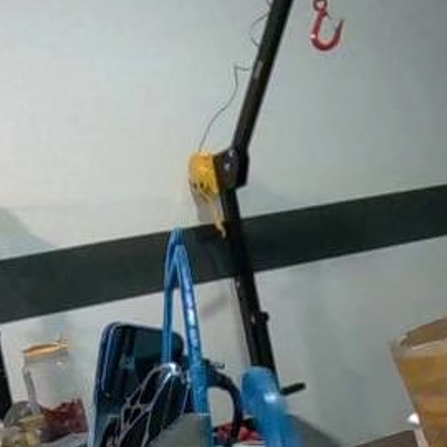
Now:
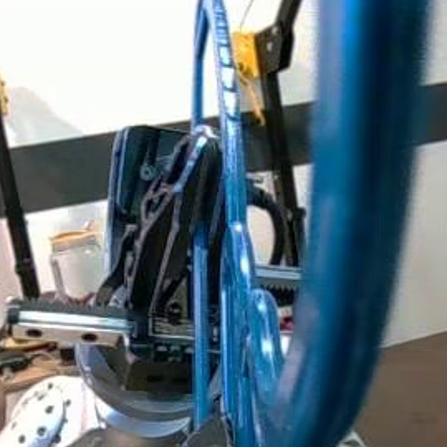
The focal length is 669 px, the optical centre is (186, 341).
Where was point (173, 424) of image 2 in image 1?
out of view
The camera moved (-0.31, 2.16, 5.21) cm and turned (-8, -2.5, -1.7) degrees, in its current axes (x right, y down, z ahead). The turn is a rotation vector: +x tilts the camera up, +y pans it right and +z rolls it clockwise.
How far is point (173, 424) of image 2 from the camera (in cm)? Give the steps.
Match in image 1: out of view, so can't triangulate
Depth by eye ≈ 32.2 cm
